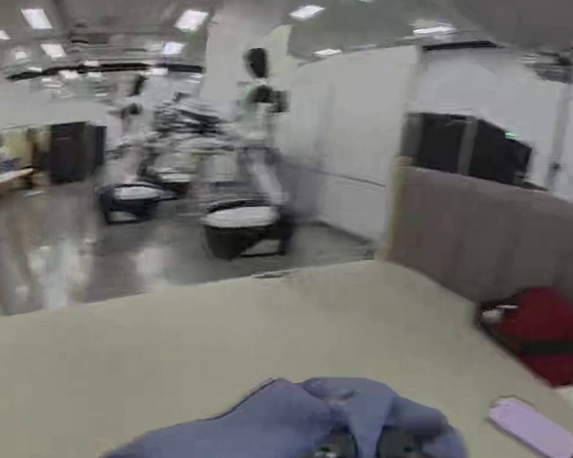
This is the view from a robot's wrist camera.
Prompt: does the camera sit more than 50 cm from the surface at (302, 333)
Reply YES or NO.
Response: YES

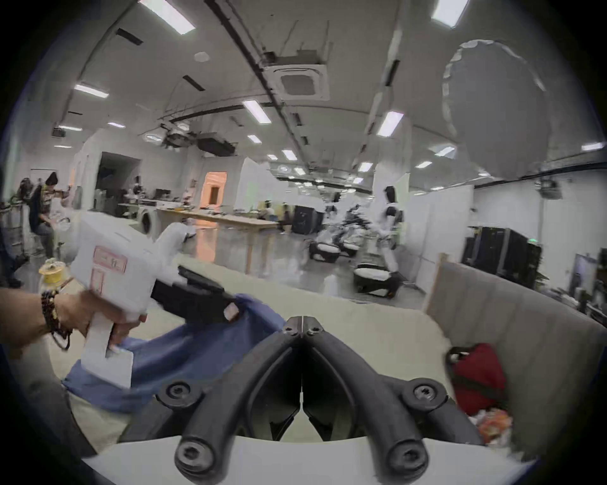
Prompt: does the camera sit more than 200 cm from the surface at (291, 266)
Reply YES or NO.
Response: YES

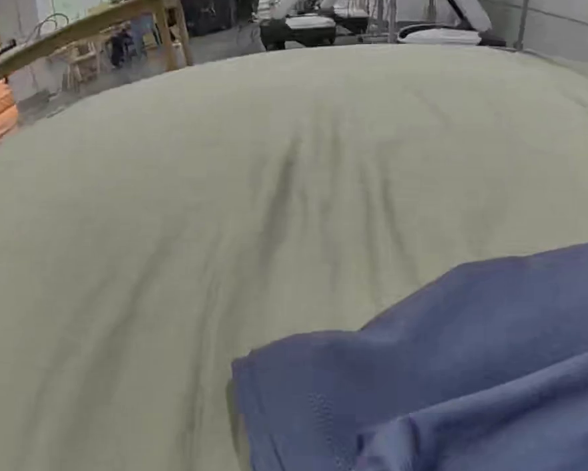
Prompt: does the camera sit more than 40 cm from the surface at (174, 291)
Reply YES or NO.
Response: NO

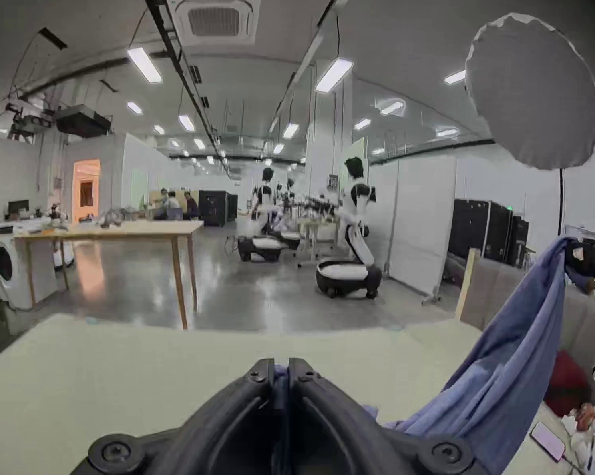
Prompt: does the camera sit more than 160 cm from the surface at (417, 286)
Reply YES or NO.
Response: YES

